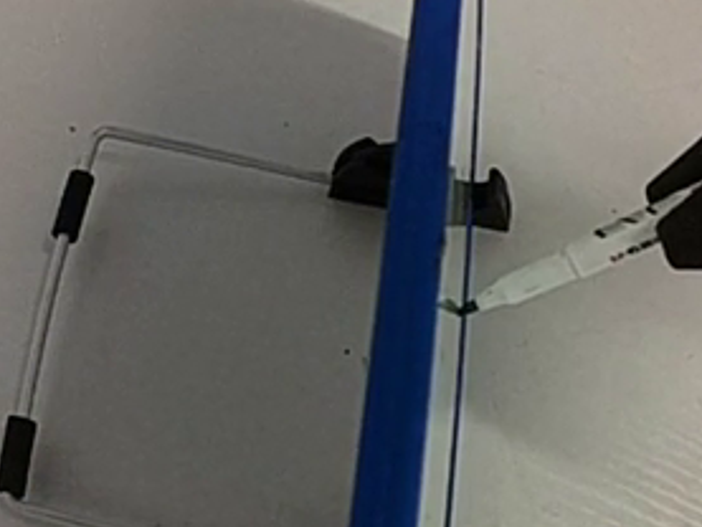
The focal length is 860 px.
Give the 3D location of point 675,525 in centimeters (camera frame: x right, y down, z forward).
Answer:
(12.2, 9.8, 29.9)

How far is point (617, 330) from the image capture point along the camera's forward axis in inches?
13.31

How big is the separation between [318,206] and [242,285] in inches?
1.87

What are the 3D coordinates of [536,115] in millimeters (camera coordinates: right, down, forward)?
(85, -69, 389)

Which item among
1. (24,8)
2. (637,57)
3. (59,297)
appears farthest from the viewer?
(637,57)

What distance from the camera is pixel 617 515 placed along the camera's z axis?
0.299 metres

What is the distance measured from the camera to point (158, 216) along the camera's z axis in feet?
1.110

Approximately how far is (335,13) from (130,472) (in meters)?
0.237

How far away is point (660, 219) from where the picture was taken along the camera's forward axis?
20.7cm

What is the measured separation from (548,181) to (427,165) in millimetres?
296

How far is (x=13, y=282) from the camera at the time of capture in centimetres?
31.7

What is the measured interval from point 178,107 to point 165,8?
0.063 meters

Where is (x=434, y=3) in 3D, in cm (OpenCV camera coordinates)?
(1.0, -3.0, 9.7)

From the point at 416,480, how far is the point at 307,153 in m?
0.299

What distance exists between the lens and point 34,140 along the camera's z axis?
1.147 feet

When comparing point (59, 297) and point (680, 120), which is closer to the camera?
point (59, 297)

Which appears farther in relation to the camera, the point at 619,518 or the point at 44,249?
the point at 44,249

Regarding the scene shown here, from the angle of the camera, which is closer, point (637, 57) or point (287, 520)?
point (287, 520)

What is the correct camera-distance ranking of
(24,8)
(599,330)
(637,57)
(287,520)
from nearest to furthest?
(287,520), (599,330), (24,8), (637,57)

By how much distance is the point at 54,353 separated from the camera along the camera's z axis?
0.304 meters

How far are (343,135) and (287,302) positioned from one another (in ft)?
0.277

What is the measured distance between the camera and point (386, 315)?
78 mm

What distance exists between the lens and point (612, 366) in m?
0.330
